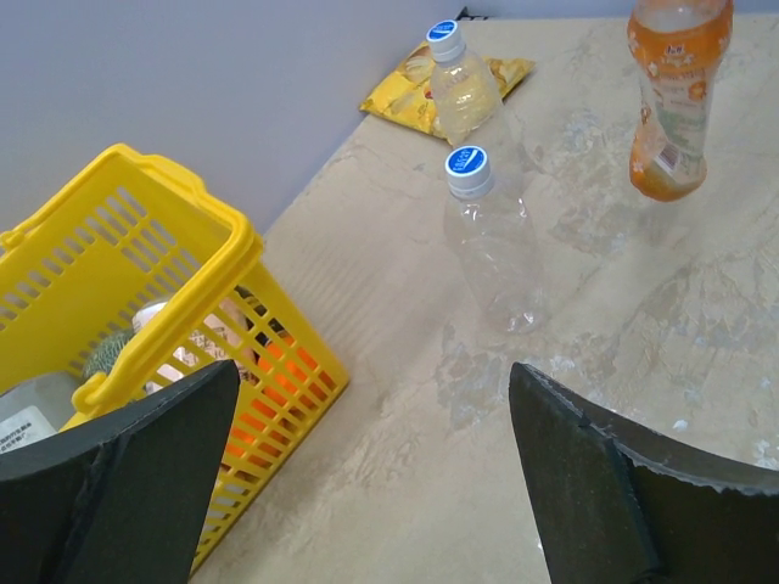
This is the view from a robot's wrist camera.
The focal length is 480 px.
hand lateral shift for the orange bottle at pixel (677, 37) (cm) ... right by 18.4
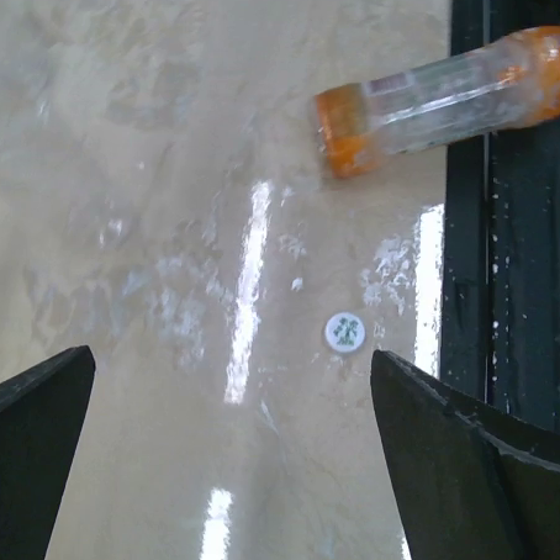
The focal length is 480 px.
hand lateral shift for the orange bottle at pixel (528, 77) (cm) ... right by 18.5
